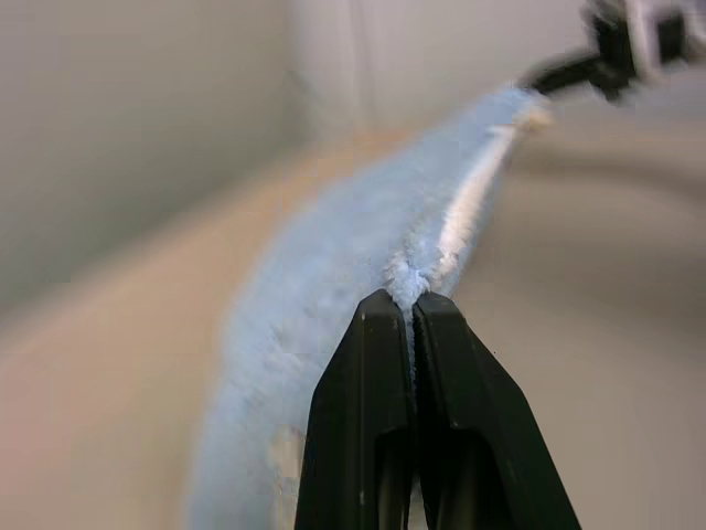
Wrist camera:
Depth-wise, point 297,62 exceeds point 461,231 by 30 in.
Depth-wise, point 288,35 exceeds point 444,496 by 31 in.
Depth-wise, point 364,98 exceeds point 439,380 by 31 in.
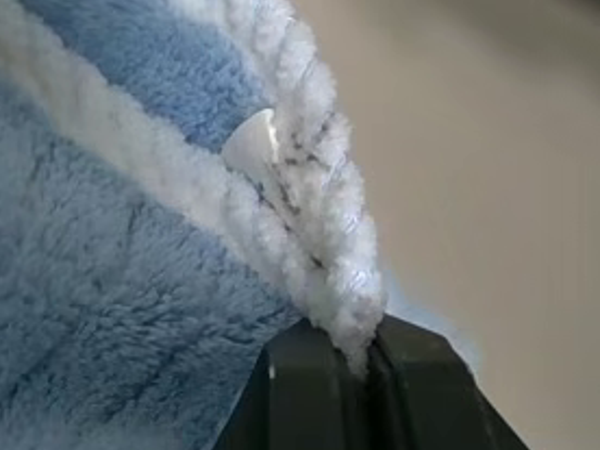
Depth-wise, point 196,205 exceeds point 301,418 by 1 in.
